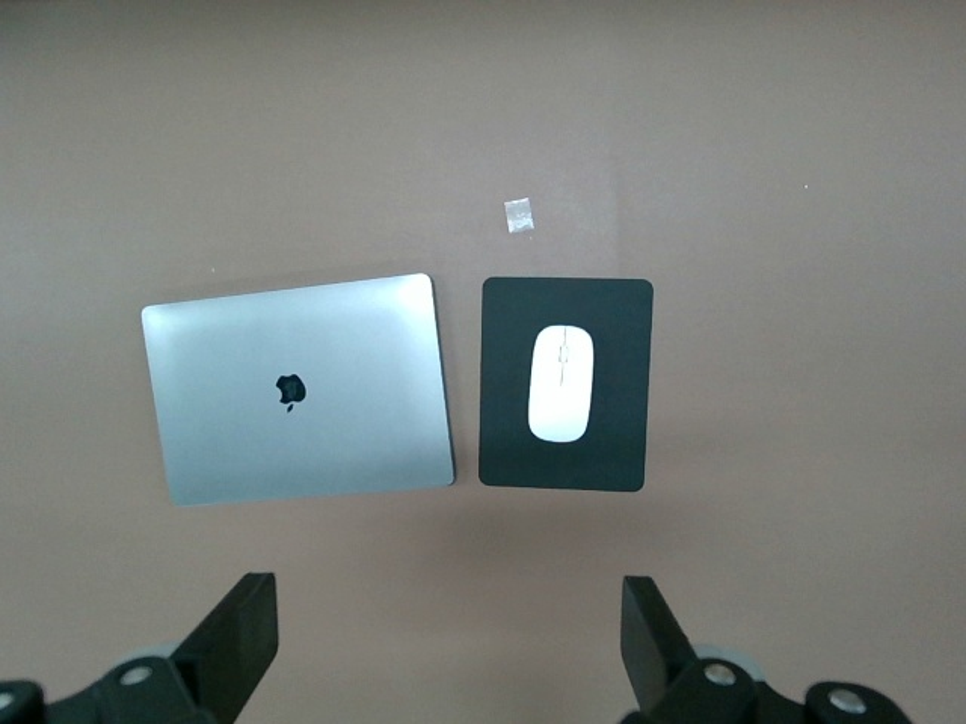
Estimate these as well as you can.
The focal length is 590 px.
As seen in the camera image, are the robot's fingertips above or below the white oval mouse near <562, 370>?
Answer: below
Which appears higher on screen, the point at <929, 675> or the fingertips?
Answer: the fingertips
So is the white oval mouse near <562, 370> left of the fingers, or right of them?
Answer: right
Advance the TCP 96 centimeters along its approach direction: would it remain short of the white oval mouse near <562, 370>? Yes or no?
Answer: no
